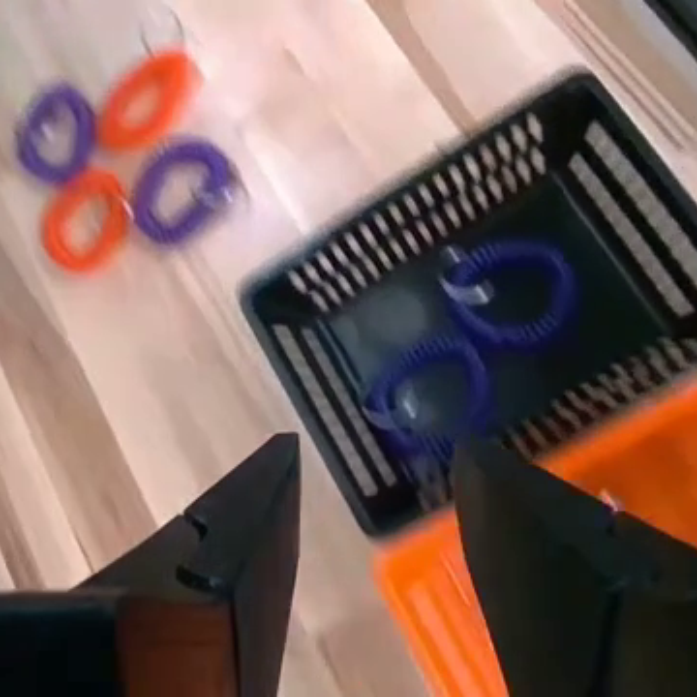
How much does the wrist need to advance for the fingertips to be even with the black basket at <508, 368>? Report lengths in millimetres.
Roughly 153 millimetres.
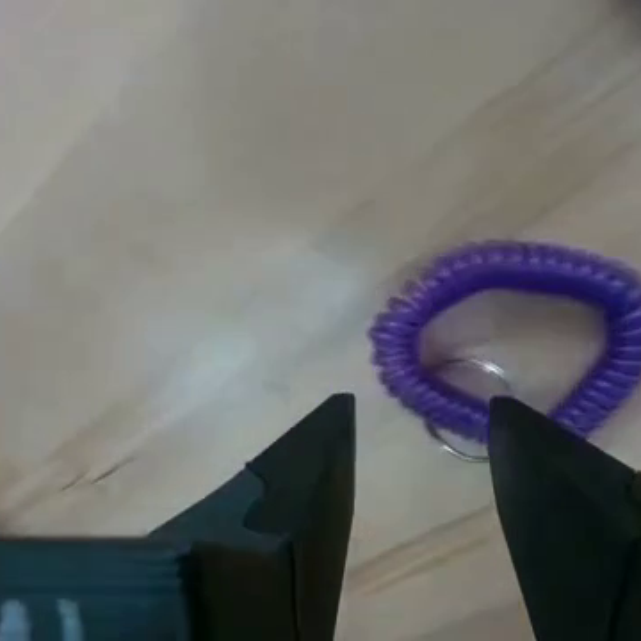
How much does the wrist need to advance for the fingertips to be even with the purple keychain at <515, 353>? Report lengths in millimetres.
Roughly 17 millimetres.
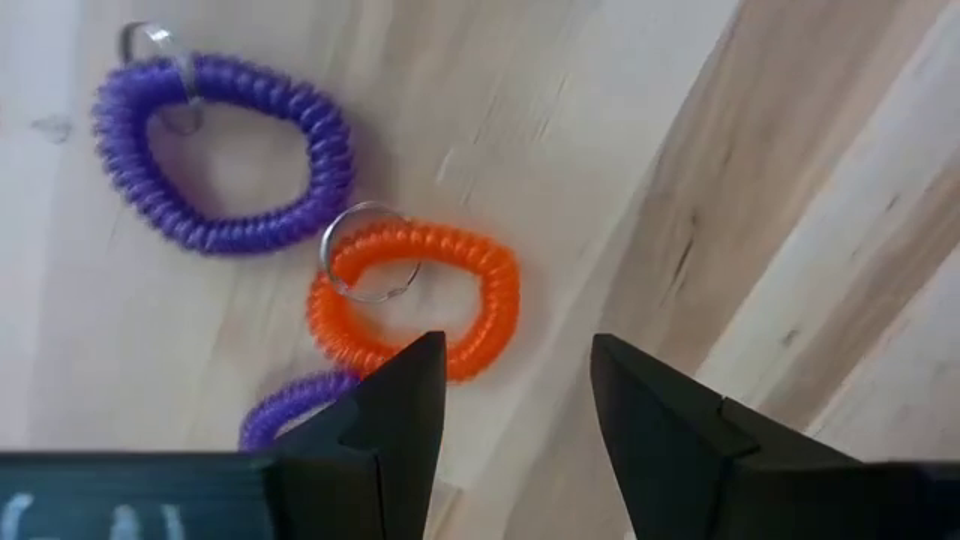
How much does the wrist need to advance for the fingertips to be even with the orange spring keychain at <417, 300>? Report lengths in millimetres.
Roughly 26 millimetres.
